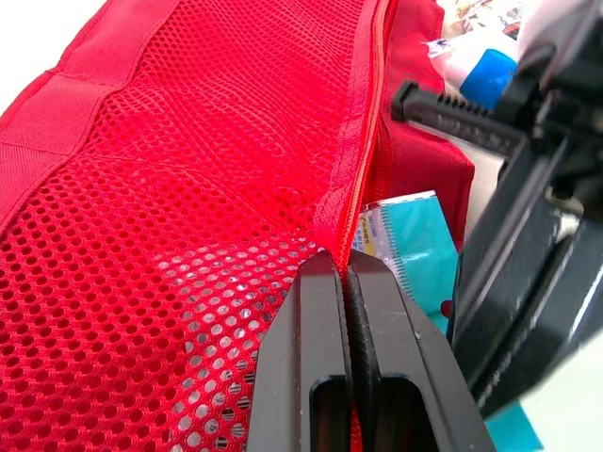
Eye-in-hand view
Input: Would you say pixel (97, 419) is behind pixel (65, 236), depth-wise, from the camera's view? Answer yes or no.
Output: No
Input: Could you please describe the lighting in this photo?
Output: The lighting is very bright, with the pale background looking washed out in places.
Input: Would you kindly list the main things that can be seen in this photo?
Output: A red mesh fabric item, dark gripper parts, a teal packet, a blue object and some clear crinkly packaging are in view.
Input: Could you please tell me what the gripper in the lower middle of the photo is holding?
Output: The gripper's fingers are pinching the edge of the red mesh fabric item.
